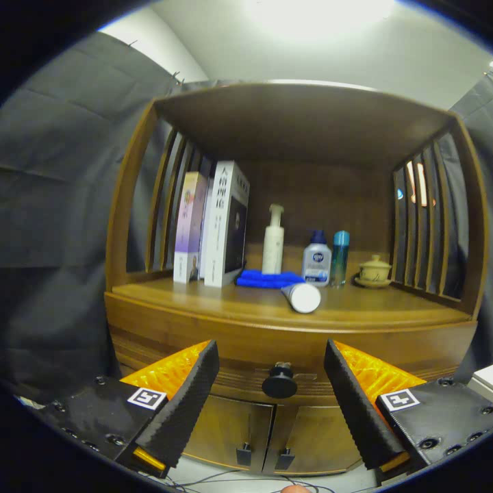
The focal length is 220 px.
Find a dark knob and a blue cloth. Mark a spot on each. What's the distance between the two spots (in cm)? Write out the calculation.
Dark knob: pixel (281, 387), depth ≈ 18.1 cm
Blue cloth: pixel (253, 279), depth ≈ 41.6 cm
Gap across the image ≈ 10.7 cm
Depth gap = 41.6 - 18.1 = 23.5 cm
Straight-line distance = sqrt(gap across the image^2 + depth gap^2) = sqrt(10.7^2 + 23.5^2) = 25.8 cm
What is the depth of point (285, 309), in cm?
28.9
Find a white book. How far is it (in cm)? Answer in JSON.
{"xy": [226, 238], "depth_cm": 39.7}
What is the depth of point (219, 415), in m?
0.23
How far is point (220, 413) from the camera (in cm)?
23.4
